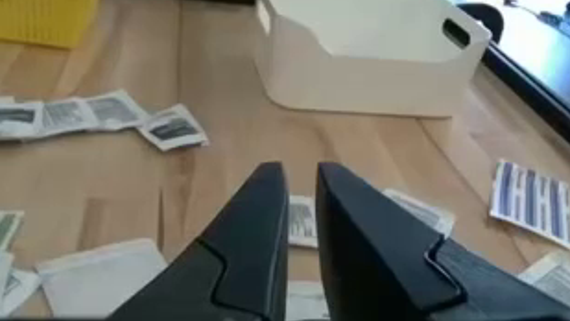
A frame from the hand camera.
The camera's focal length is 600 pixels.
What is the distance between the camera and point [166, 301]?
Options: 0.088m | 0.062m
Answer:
0.062m
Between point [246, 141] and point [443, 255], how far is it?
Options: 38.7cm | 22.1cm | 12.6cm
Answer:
38.7cm
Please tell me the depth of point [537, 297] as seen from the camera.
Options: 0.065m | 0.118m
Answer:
0.065m
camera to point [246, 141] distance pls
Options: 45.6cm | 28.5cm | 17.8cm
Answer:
45.6cm
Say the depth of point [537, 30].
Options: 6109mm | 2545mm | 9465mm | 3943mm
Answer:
3943mm
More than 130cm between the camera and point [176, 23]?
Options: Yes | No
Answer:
No
